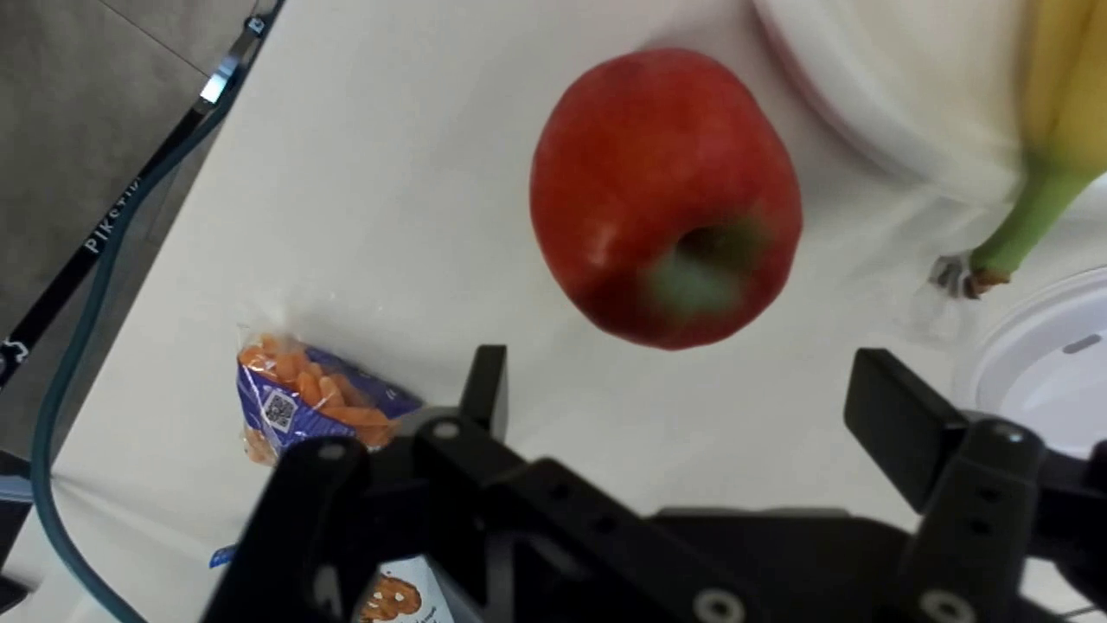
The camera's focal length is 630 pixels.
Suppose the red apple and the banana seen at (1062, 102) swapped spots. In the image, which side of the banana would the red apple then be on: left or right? right
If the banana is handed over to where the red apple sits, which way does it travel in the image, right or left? left
